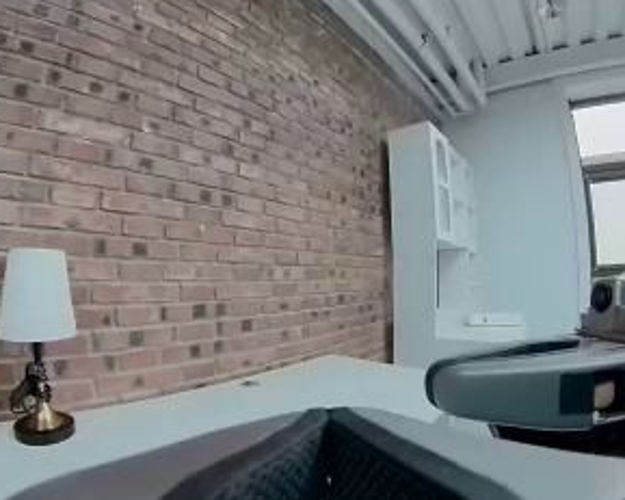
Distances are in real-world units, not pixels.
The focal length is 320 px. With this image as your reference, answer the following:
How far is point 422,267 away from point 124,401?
1.493m

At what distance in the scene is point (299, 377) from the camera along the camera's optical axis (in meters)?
1.087

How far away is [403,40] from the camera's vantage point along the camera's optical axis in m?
1.966

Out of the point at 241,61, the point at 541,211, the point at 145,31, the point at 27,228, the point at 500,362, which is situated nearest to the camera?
the point at 500,362

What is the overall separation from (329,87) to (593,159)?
8.365 ft

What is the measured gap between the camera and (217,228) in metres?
1.046

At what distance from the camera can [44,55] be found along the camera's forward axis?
25.02 inches

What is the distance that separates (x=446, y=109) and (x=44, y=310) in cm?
323.5

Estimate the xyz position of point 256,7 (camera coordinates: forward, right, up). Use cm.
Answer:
(122.2, -24.7, 105.0)

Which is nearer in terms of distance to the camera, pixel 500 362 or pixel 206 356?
pixel 500 362

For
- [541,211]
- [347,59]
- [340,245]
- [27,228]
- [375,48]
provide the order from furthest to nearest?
[541,211], [375,48], [347,59], [340,245], [27,228]

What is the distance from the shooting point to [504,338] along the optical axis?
1506 millimetres

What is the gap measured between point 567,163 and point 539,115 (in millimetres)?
510

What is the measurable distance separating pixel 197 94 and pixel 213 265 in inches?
22.55

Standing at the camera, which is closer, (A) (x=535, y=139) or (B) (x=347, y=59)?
(B) (x=347, y=59)

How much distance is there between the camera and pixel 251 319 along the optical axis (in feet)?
3.717

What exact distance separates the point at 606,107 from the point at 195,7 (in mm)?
3418

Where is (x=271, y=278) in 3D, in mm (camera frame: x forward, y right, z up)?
(1213, -153, -105)

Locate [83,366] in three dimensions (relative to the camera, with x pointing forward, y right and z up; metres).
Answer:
(0.704, -0.575, -0.293)

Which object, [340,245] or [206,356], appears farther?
[340,245]

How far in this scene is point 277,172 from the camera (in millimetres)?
1274

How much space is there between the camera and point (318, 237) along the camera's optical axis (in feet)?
4.748

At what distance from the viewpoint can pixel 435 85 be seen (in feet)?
8.202
